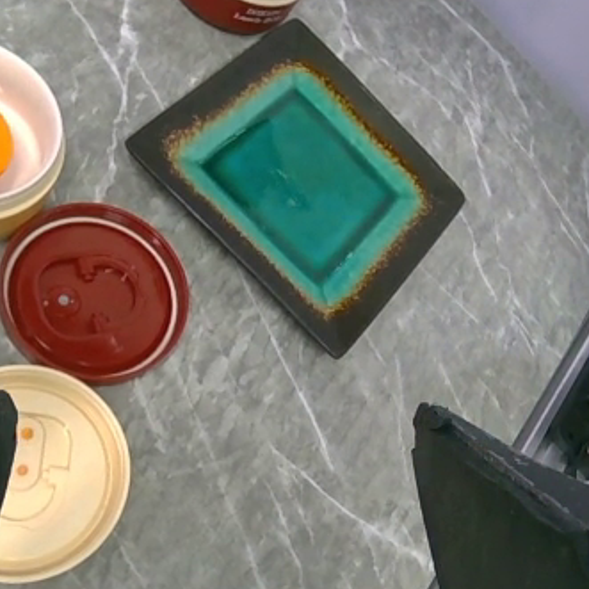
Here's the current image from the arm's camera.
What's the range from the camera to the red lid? ~17 inches.
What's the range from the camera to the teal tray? ~21 inches.
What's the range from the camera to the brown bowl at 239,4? ~21 inches.
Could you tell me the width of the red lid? ~5 inches.
